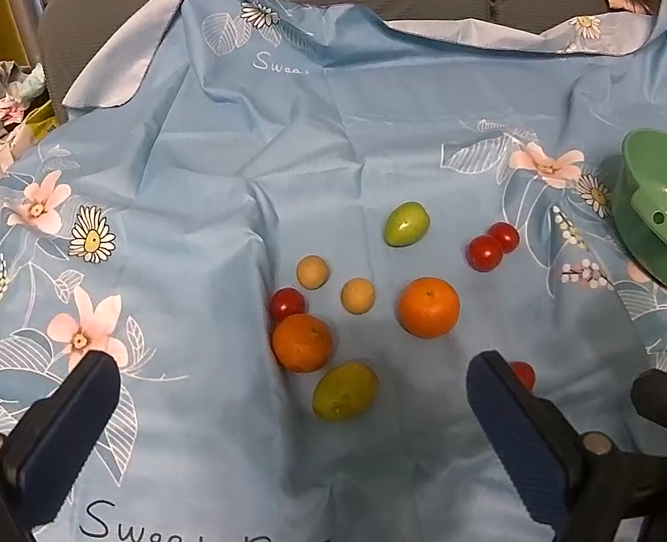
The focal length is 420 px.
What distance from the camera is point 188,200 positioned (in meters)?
0.371

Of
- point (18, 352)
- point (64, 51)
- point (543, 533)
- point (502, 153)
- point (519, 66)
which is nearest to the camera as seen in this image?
point (543, 533)

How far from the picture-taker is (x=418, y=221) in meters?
0.349

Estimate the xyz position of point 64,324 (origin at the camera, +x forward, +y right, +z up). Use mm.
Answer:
(303, -230, -52)

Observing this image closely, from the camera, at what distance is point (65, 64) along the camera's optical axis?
494mm

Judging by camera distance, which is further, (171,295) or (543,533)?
(171,295)

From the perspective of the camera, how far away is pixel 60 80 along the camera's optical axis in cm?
50.8

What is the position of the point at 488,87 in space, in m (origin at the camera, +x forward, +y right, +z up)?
(0.525, 0.226, 0.255)

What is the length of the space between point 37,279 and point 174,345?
16.5cm

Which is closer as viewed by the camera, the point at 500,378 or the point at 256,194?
the point at 500,378

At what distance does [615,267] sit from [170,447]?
0.414 metres

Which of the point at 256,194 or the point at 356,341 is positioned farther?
the point at 256,194

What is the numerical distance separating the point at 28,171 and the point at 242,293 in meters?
0.370

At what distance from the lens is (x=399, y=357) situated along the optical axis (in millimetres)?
299

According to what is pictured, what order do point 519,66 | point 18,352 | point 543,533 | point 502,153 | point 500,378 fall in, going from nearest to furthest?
point 500,378
point 543,533
point 18,352
point 502,153
point 519,66

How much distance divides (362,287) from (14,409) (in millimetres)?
302

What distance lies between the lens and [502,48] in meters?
0.573

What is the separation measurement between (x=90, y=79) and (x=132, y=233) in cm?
34.1

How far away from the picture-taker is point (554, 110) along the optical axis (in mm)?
497

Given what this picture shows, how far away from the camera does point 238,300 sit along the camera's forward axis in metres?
0.309

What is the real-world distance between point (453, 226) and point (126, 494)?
0.348m

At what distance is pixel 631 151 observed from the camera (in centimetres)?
36.2

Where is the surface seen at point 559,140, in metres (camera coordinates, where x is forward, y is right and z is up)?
(0.447, 0.286, 0.156)
